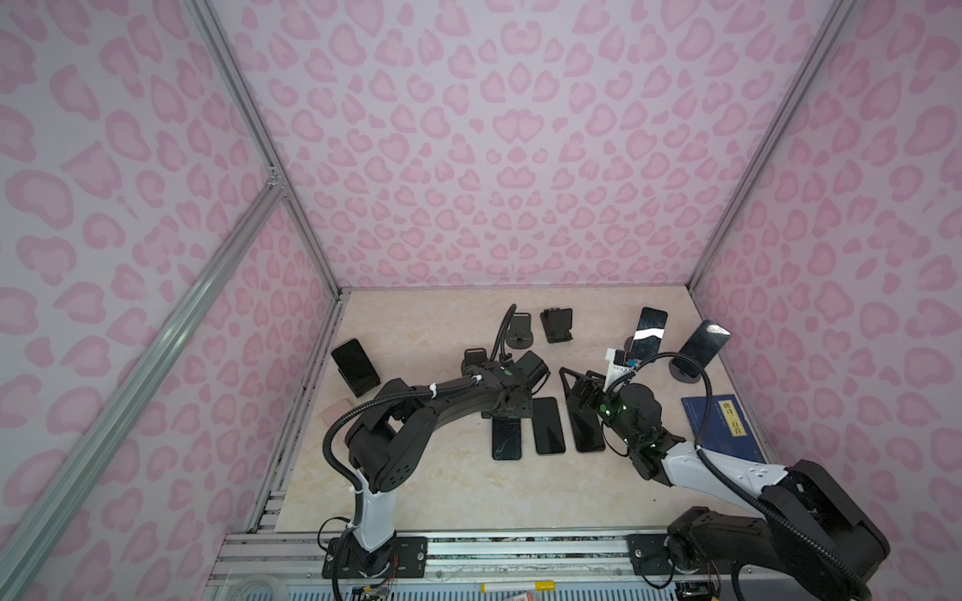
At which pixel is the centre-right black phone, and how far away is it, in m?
(547, 423), 0.929 m
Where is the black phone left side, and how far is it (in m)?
(354, 367), 0.923 m
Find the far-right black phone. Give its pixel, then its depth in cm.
(704, 343), 94.2 cm
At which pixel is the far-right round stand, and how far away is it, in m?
(679, 374), 1.026 m
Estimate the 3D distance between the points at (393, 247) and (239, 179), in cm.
41.1
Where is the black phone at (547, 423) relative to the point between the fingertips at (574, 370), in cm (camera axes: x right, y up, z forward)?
-5.1, -14.0, 7.3
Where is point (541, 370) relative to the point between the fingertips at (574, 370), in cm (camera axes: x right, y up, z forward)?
-8.8, 1.3, -9.5
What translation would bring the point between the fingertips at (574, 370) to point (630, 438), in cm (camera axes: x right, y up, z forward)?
6.7, -10.3, -16.3
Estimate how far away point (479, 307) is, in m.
1.176
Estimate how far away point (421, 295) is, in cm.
121.3
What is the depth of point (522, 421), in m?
0.918
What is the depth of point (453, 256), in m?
1.171
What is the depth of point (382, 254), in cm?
115.3
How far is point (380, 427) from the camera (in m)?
0.523
